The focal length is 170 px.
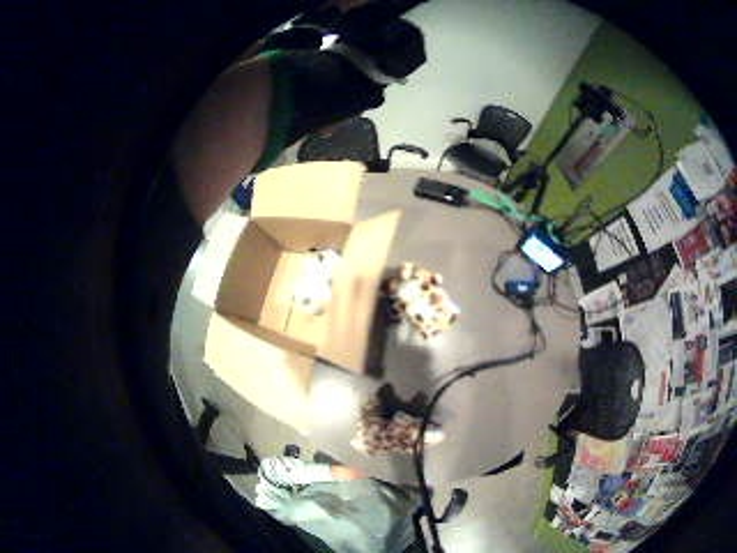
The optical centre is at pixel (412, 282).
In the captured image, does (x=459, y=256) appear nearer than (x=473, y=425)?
No

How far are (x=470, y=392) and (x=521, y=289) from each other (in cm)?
26.8

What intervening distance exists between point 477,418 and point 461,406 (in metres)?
0.052

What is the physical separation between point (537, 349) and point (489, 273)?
0.769 feet

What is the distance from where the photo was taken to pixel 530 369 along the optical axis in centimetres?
33.9

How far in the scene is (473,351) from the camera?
35.2 cm

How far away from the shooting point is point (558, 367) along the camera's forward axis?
1.101 feet

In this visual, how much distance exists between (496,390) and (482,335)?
135 millimetres

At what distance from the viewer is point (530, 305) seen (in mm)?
397

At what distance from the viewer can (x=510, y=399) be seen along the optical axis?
0.315m

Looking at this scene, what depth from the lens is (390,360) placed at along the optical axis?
0.348 metres

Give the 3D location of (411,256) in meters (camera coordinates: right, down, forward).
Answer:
(-0.003, -0.064, 0.433)

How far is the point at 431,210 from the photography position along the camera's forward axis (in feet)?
1.604

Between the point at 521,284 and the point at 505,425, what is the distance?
1.115 ft

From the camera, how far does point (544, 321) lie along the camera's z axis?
1.255 ft

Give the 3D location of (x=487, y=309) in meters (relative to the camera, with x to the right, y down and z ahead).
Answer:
(0.176, 0.064, 0.388)

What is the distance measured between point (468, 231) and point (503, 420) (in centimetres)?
49.1

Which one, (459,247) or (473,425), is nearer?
(473,425)

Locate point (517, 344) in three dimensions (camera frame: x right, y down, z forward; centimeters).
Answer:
(24.9, 14.7, 36.0)

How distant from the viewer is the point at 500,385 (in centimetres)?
32.9
